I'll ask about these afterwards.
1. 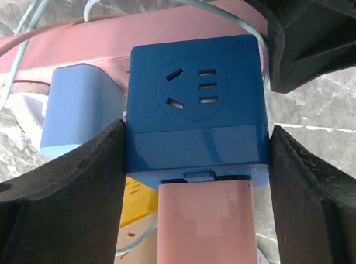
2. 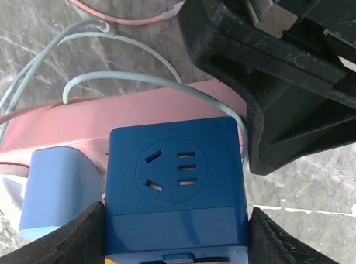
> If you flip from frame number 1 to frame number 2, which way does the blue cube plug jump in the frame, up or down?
down
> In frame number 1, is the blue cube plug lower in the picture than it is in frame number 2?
no
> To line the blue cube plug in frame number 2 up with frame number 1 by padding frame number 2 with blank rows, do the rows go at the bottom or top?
bottom
